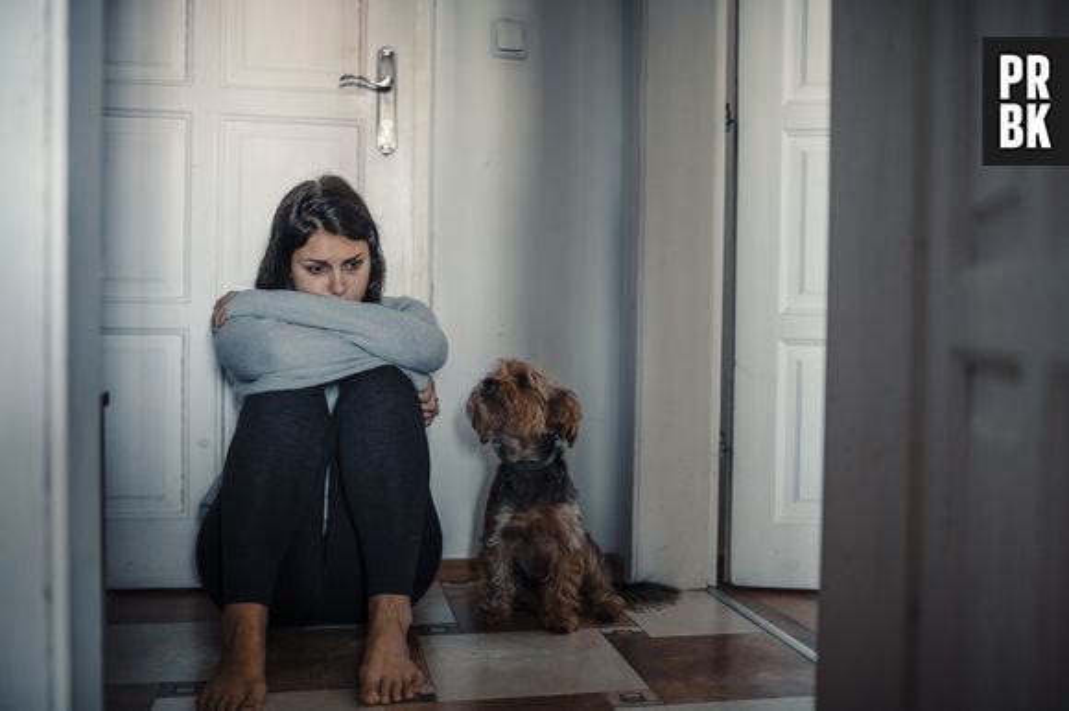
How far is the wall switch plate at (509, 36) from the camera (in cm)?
253.1
